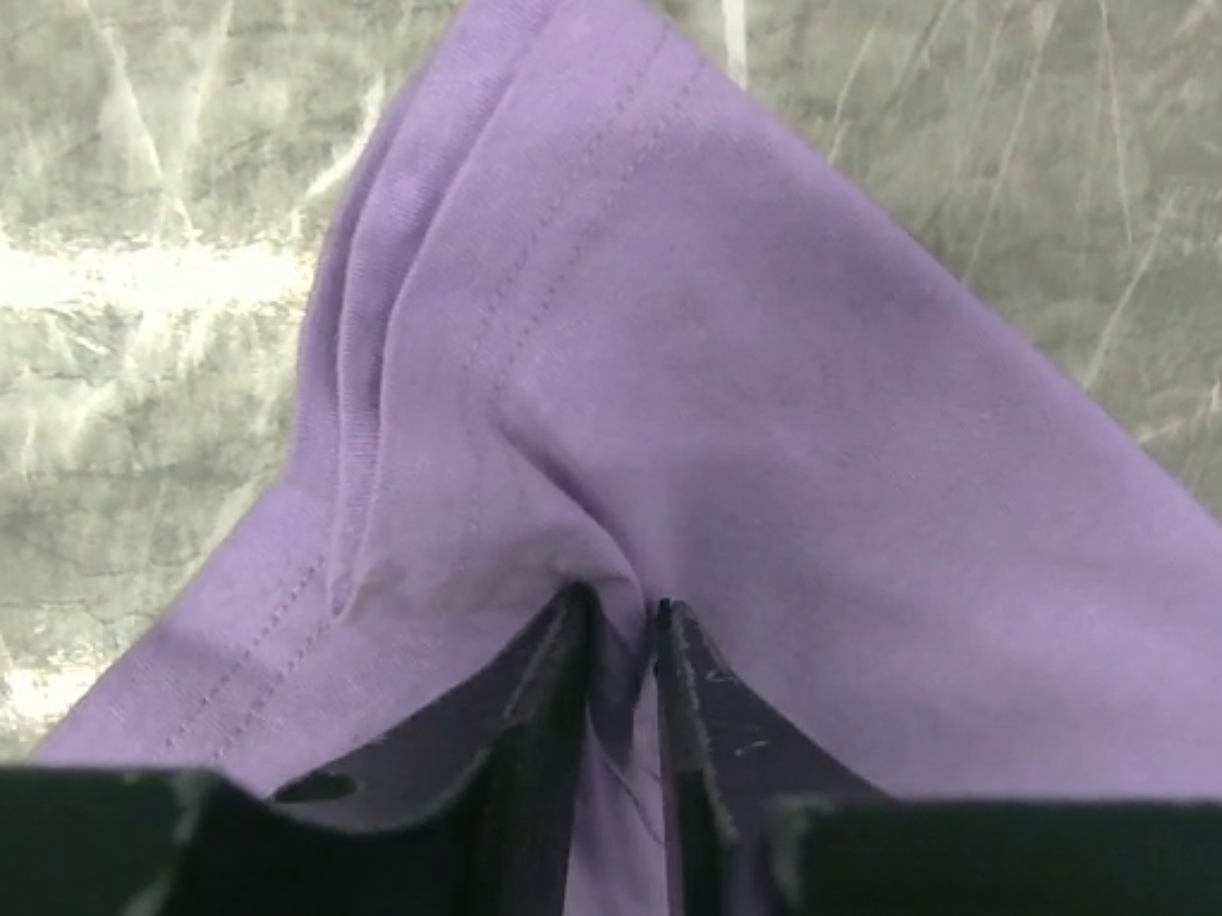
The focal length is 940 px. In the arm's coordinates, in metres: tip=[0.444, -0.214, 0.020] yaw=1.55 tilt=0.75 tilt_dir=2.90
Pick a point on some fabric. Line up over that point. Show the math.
Fabric: pixel (620, 350)
Spot straight below the gripper: (618, 614)
Offset right in the picture ≈ 0.000 m
Offset up in the picture ≈ 0.042 m
Picture right, in the arm's axes = (cos(yaw), sin(yaw)) = (cos(1.55), sin(1.55)) = (0.021, 1.000)
Picture up, in the arm's axes = (-sin(yaw), cos(yaw)) = (-1.000, 0.021)
Move = offset right × picture right + offset up × picture up = 0.000 × (0.021, 1.000) + 0.042 × (-1.000, 0.021) = (-0.042, 0.001) m
New position = tip + move = (0.444, -0.214) + (-0.042, 0.001) = (0.402, -0.213) m
Length of the move = √((-0.042)² + 0.001²) = 0.042 m
Lined up already (within 0.02 m)? 0.042 ≥ 0.02, so no
